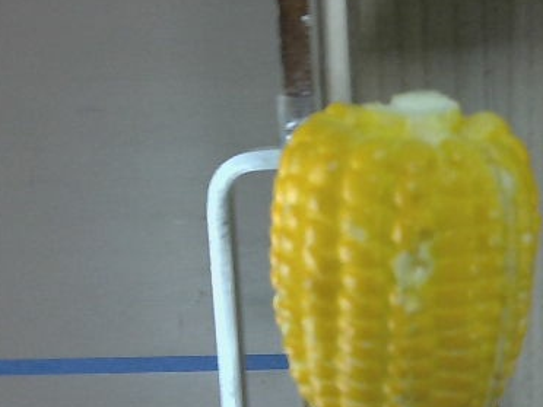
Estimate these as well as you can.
Q1. Give me the range from the camera to the surface at column 170, row 168. Answer in meters. No need to be exact.
A1. Around 0.40m.

Q2. Please report the distance between the lens and the surface at column 81, row 2. Answer in meters. No need to be exact.
A2. Around 0.38m.

Q3. Estimate depth: the surface at column 501, row 288. Answer in meters. No need to be exact.
A3. Around 0.11m.

Q4. Figure out the depth difference between the surface at column 10, row 394 and the closer surface at column 488, row 371
Answer in meters. No need to be exact.
A4. Around 0.31m.

Q5. What is the true 3D distance from the surface at column 457, row 396 to the surface at column 459, row 126? Answer in meters. No need to be exact.
A5. Around 0.05m.

Q6. Tell me how far into the scene the surface at column 459, row 126 sits, measured from the camera. Answer in meters. No need to be exact.
A6. Around 0.12m.

